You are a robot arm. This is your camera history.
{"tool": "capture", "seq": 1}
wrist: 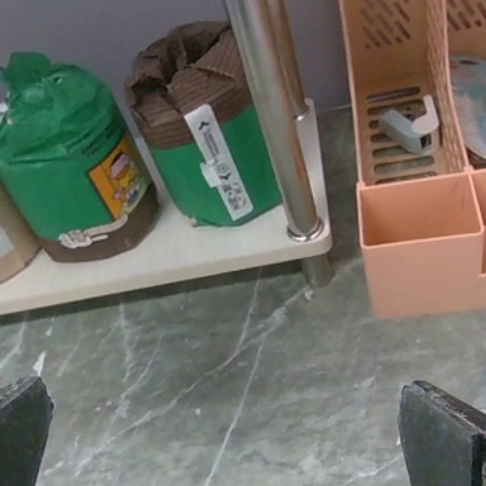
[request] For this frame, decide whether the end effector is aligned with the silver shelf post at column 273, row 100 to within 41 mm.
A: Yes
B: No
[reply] B
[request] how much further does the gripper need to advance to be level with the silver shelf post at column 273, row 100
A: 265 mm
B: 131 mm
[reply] A
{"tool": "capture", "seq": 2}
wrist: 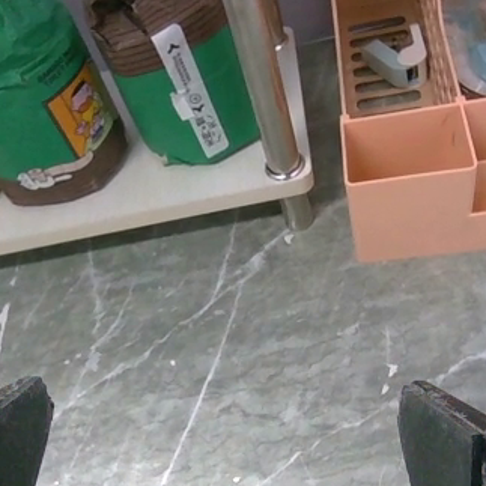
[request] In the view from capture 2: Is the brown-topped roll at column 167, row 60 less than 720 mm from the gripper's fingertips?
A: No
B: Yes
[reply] B
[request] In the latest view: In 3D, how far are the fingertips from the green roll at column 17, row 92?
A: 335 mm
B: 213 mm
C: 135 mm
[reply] A
